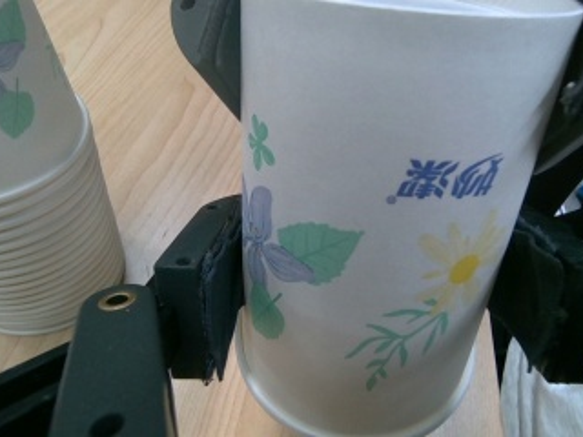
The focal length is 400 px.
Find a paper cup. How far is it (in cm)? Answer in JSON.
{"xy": [398, 90], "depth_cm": 5.3}
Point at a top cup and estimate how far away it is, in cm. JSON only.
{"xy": [10, 122], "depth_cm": 11.3}
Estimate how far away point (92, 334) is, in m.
0.060
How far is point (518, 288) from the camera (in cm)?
8.6
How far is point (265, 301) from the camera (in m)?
0.080
